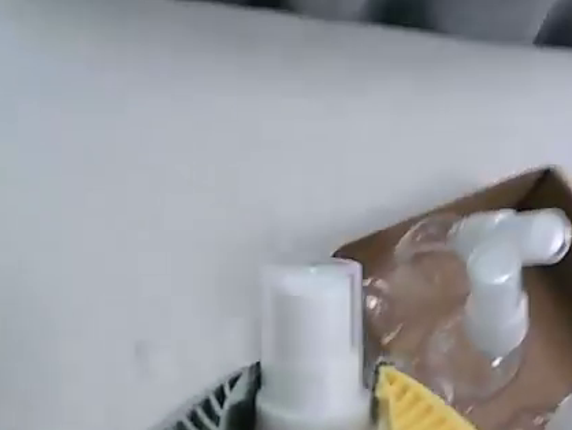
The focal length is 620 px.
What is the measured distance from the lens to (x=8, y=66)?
40.4 cm

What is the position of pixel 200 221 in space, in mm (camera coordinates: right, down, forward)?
(-49, 4, 361)

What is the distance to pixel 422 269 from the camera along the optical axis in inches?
13.08

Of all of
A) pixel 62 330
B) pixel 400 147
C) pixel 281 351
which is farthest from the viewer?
pixel 400 147

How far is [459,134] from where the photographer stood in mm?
408

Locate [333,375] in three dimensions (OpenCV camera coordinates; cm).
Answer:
(0.9, 2.9, 11.1)

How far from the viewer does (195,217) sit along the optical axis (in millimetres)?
361

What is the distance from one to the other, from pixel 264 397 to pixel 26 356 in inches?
9.35

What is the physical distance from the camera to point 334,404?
11.0 cm

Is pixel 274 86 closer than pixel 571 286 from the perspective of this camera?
No

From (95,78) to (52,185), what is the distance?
81 mm

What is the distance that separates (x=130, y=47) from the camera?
420mm

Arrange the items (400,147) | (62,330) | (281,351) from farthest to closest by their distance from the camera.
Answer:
(400,147)
(62,330)
(281,351)

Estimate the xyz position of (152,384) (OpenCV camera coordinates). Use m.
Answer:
(-0.067, 0.085, 0.312)

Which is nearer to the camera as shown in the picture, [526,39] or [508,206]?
[508,206]

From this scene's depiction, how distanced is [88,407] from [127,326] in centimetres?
4.4

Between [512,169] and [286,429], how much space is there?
0.329m

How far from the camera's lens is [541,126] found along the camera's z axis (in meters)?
0.415

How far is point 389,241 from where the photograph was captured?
12.61 inches

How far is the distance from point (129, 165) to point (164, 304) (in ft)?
0.303

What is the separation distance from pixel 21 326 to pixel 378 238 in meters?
0.187

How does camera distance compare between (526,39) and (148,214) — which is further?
(526,39)

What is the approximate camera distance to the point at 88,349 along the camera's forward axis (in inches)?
12.52
